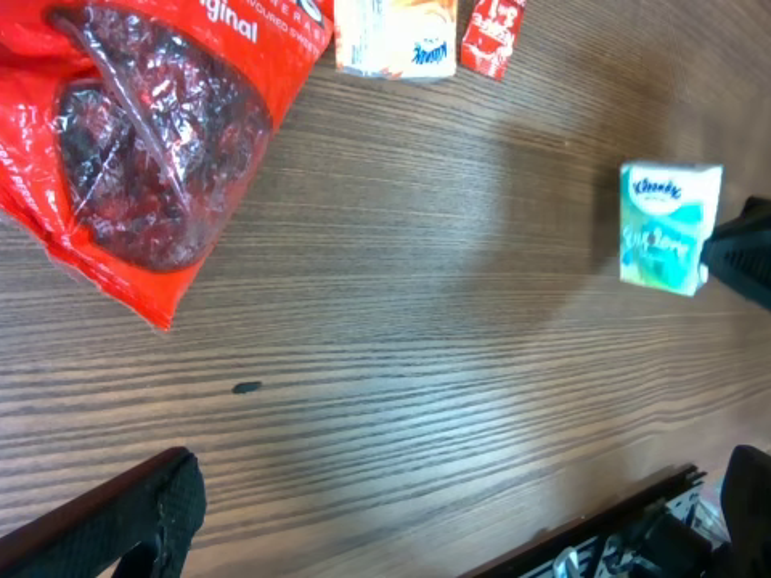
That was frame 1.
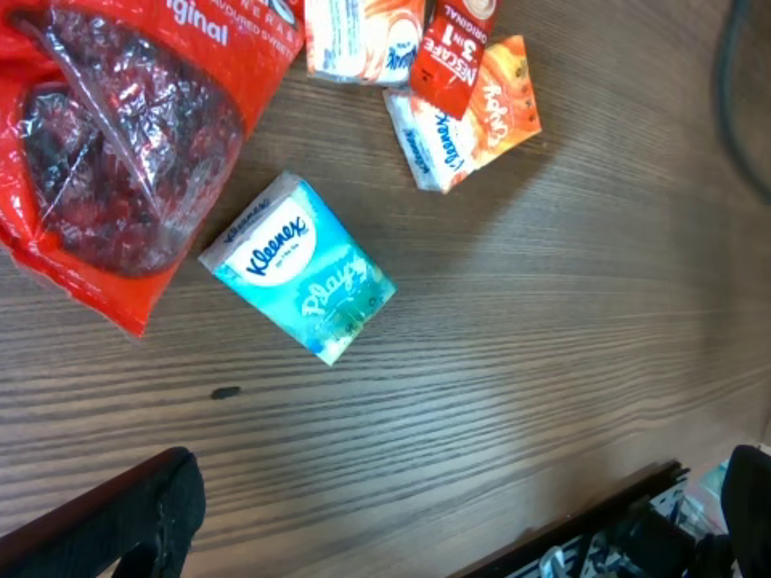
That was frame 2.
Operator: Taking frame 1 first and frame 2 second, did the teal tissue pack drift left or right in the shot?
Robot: left
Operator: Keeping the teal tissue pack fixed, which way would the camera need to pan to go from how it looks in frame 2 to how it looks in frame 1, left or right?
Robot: left
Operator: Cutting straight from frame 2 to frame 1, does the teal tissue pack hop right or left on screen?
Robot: right
